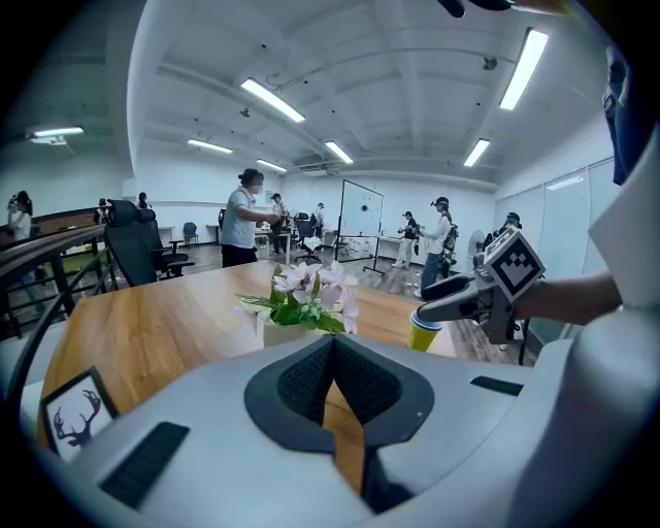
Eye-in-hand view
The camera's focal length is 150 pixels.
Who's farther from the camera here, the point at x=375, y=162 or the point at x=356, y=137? Comparing how far the point at x=375, y=162 and the point at x=356, y=137 are from the camera, the farther is the point at x=375, y=162.
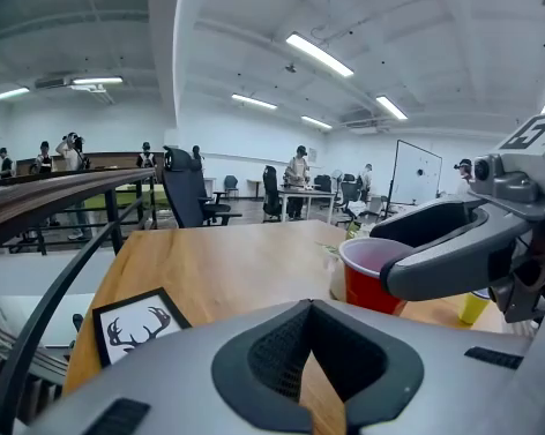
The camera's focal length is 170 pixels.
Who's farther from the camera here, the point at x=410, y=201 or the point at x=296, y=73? Comparing how far the point at x=410, y=201 and the point at x=296, y=73 are from the camera, the farther is the point at x=296, y=73.
